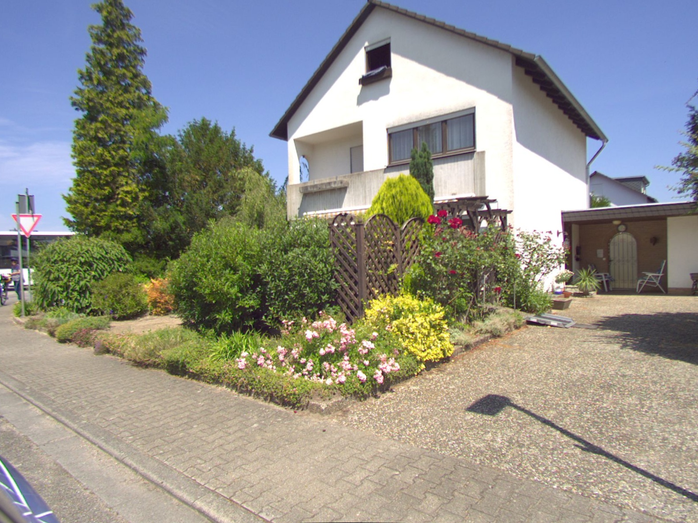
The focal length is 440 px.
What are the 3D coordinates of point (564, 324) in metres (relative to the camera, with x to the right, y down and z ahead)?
(4.07, 1.16, 8.16)

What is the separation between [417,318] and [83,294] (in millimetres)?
8907

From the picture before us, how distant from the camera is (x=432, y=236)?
715cm

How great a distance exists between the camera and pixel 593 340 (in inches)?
267

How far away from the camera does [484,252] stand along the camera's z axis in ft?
21.9

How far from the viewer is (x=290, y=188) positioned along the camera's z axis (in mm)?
15317

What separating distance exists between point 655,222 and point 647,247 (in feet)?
2.85

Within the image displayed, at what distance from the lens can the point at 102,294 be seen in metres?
9.64

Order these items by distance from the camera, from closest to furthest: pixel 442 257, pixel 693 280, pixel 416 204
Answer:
pixel 442 257
pixel 416 204
pixel 693 280

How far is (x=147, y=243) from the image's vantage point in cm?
1756

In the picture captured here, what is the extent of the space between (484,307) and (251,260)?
16.5 feet

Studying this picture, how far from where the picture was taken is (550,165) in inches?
520

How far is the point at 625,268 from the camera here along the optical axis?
15597 millimetres

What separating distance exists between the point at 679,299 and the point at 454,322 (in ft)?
32.9

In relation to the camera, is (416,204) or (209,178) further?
(209,178)

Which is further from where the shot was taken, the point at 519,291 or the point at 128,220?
the point at 128,220

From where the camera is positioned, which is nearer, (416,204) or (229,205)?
(416,204)

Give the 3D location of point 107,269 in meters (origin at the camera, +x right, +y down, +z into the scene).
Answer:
(-6.05, 0.21, 10.97)

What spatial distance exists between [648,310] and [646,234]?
20.7 feet

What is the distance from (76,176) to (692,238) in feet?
70.4

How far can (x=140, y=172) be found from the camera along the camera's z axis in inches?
692

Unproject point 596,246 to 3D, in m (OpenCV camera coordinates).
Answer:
(9.10, -0.52, 15.92)

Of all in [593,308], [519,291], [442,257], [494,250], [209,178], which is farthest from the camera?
[209,178]
